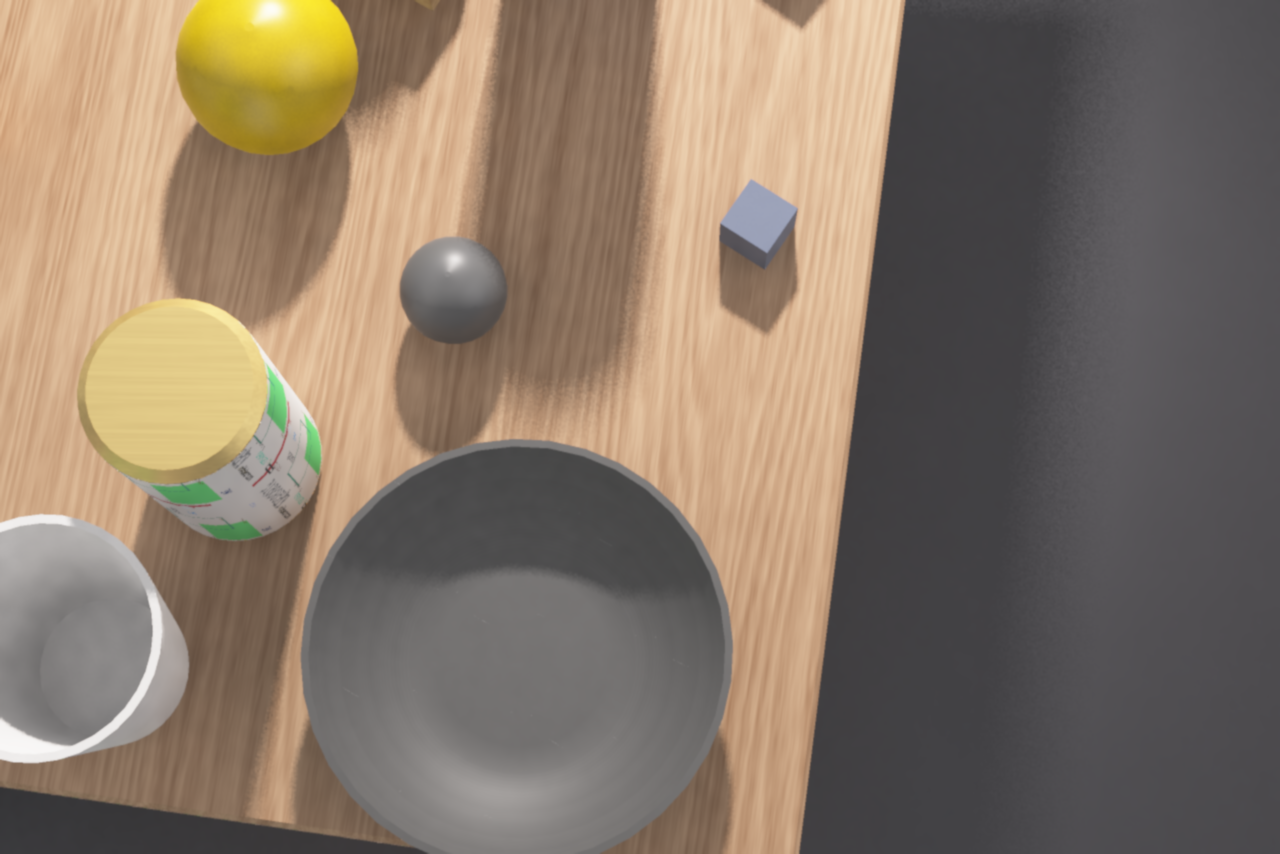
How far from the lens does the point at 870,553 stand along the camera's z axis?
67.84 inches

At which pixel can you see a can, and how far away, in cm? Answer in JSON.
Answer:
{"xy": [199, 419], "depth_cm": 71.2}

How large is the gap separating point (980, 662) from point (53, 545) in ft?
3.54

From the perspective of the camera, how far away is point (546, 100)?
0.87 m

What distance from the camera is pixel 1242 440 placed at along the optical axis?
5.706ft

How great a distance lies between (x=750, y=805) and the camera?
79.9cm

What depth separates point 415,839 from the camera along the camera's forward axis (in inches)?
30.08

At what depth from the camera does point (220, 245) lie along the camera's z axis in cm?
85.4

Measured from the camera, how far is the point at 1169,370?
5.754 feet

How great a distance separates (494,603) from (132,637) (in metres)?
0.14

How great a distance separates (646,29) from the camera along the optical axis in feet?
2.86

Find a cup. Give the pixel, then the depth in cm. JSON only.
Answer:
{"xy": [80, 642], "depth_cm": 81.4}

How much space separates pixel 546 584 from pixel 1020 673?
0.96 metres

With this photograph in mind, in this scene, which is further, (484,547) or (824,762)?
(824,762)

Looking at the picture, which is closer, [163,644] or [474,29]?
[163,644]

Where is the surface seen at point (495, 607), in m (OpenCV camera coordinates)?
(-0.057, 0.071, 0.814)

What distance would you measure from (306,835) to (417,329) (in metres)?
0.95

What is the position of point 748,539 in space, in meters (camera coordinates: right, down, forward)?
(0.043, 0.045, 0.822)

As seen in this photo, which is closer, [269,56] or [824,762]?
[269,56]
